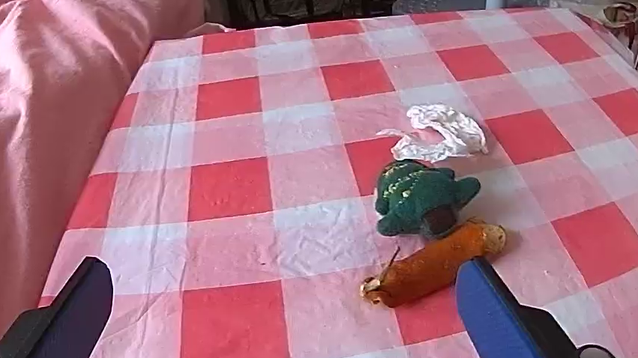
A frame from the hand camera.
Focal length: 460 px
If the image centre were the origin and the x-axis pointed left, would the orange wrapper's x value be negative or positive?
negative
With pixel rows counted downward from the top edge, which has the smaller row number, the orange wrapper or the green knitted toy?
the green knitted toy
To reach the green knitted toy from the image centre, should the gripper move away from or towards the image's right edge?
towards
